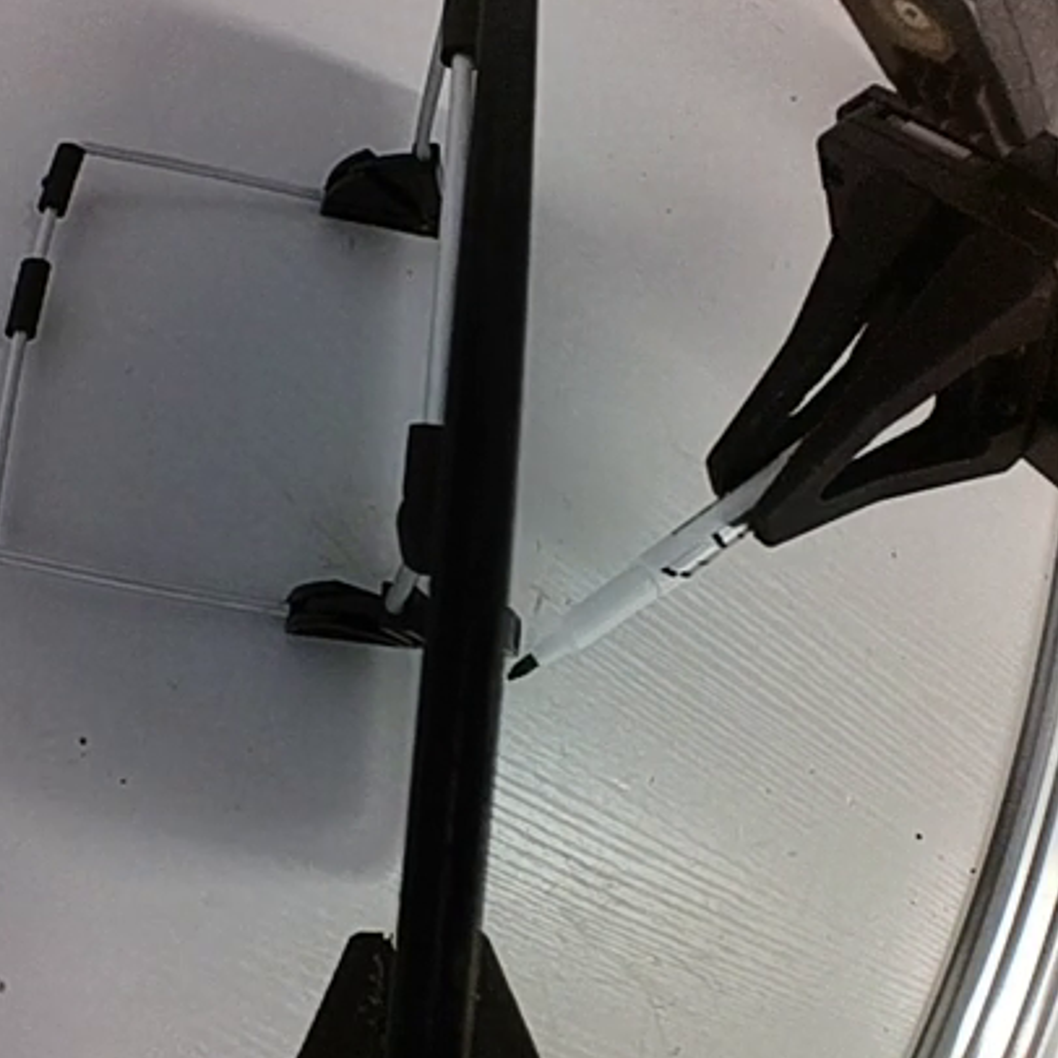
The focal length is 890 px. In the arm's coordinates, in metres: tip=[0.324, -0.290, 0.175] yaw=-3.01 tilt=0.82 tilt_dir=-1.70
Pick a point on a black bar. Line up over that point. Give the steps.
Black bar: pixel (457, 733)
Spot straight below the gripper: (274, 865)
Offset right in the picture ~ -0.010 m (measured in the arm's xy plane; from this camera angle, the point appears right of the landing spot)
Offset up in the picture ~ 0.024 m
Picture right, in the arm's axes = (cos(yaw), sin(yaw)) = (cos(-3.01), sin(-3.01)) = (-0.991, -0.131)
Picture up, in the arm's axes = (-sin(yaw), cos(yaw)) = (0.131, -0.991)
Move = offset right * picture right + offset up * picture up = -0.010 * (-0.991, -0.131) + 0.024 * (0.131, -0.991) = (0.013, -0.022) m
Goal = tip + move = (0.324, -0.290) + (0.013, -0.022) = (0.337, -0.312) m
Length of the move = sqrt(0.013**2 + (-0.022)**2) = 0.026 m
Lined up before the move (within 0.02 m)? 0.026 >= 0.02, so no
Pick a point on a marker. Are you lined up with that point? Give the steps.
Marker: pixel (717, 527)
Spot straight below the gripper: (274, 865)
Offset right in the picture ~ 0.073 m
Offset up in the picture ~ 0.073 m
Picture right, in the arm's axes = (cos(yaw), sin(yaw)) = (cos(-3.01), sin(-3.01)) = (-0.991, -0.131)
Picture up, in the arm's axes = (-sin(yaw), cos(yaw)) = (0.131, -0.991)
Move = offset right * picture right + offset up * picture up = 0.073 * (-0.991, -0.131) + 0.073 * (0.131, -0.991) = (-0.063, -0.082) m
Goal = tip + move = (0.324, -0.290) + (-0.063, -0.082) = (0.261, -0.372) m
Length of the move = sqrt((-0.063)**2 + (-0.082)**2) = 0.103 m
Lined up (within 0.02 m)? 0.103 >= 0.02, so no
